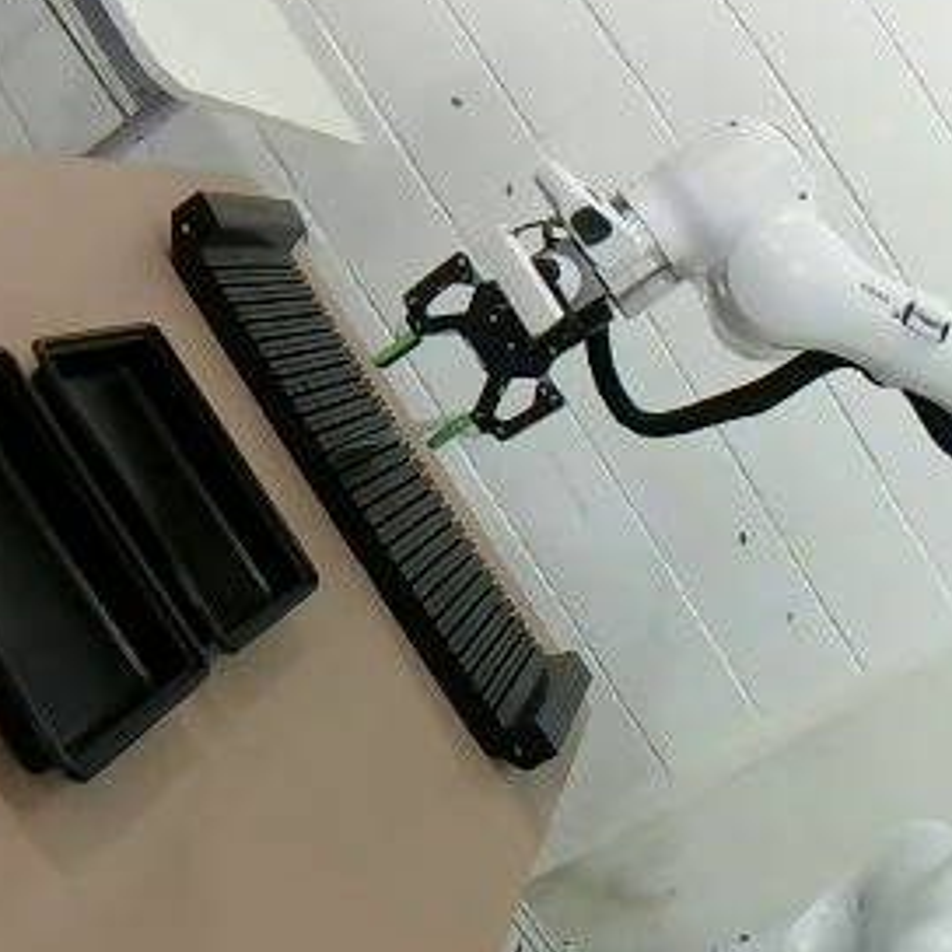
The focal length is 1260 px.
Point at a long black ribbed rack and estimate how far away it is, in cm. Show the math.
Location: (516, 691)
Edge pixels: (205, 192), (558, 751)
Apparent size = √((558 - 205)² + (751 - 192)²) = 661 px
Actual size ≈ 47.5 cm
Distance from the camera = focal length · actual size / apparent size = 1260 · 47.5 / 661 = 90.5 cm
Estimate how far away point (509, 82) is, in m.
1.908
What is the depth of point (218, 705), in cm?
62.5
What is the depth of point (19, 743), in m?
0.473
